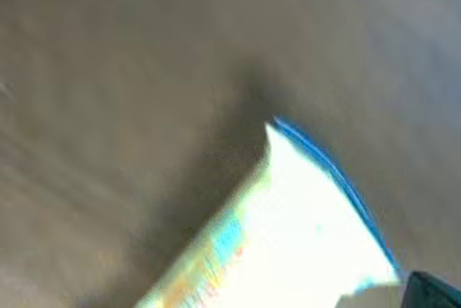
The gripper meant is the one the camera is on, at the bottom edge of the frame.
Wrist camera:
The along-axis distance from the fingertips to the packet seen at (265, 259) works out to 0.134 meters.
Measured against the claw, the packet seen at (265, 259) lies right.
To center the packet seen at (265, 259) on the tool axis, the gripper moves 0.040 meters to the right and 0.105 meters down.
